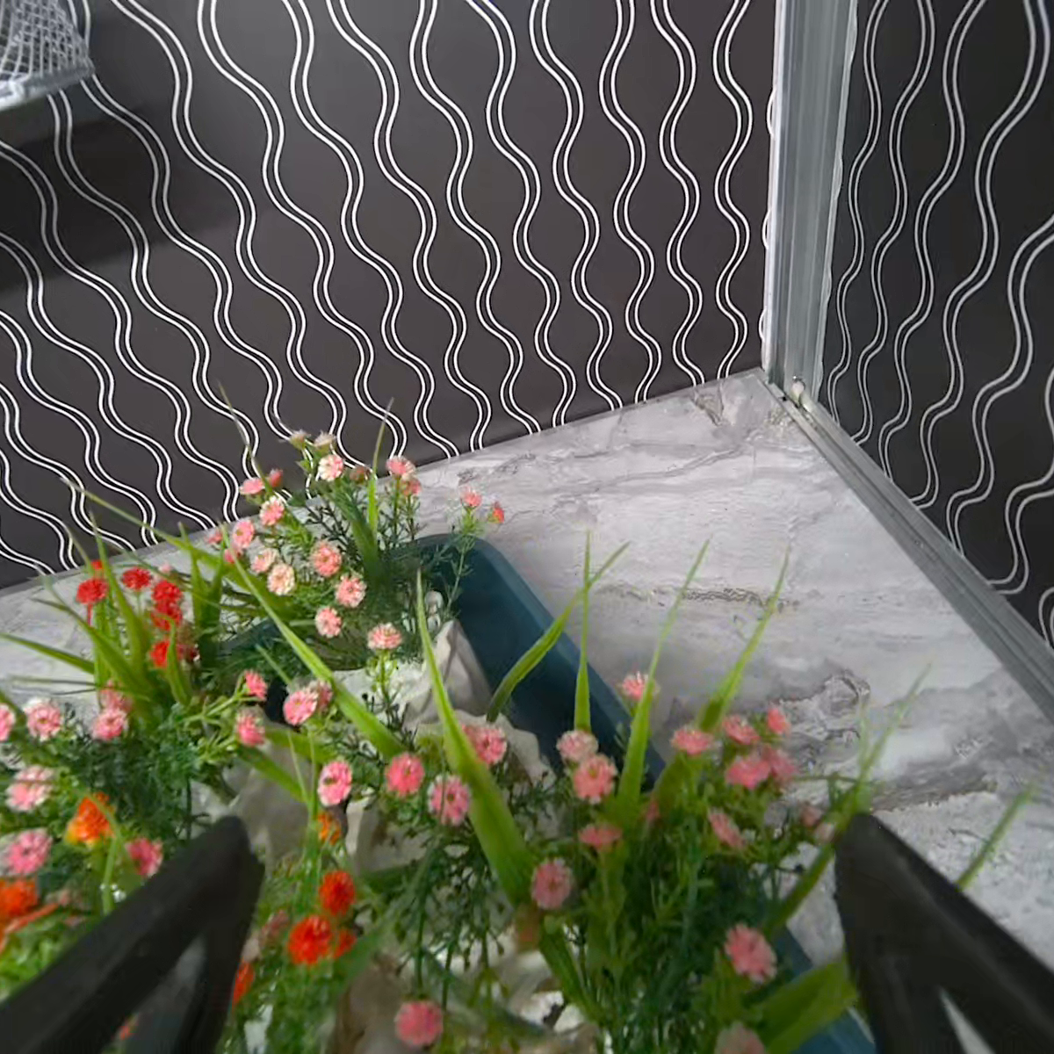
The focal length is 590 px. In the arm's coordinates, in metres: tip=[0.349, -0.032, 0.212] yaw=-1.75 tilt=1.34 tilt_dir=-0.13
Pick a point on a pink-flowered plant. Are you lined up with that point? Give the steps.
Pink-flowered plant: pixel (646, 822)
Where the gripper would land if it went straight down: (612, 985)
Offset right in the picture ≈ 0.012 m
Offset up in the picture ≈ 0.027 m
Picture right, in the arm's axes = (cos(yaw), sin(yaw)) = (cos(-1.75), sin(-1.75)) = (-0.178, -0.984)
Picture up, in the arm's axes = (-sin(yaw), cos(yaw)) = (0.984, -0.178)
Move = offset right × picture right + offset up × picture up = 0.012 × (-0.178, -0.984) + 0.027 × (0.984, -0.178) = (0.024, -0.017) m
Target = tip + move = (0.349, -0.032) + (0.024, -0.017) = (0.373, -0.049) m
Length of the move = √(0.024² + (-0.017)²) = 0.029 m
Lined up (within 0.02 m)? 0.029 ≥ 0.02, so no
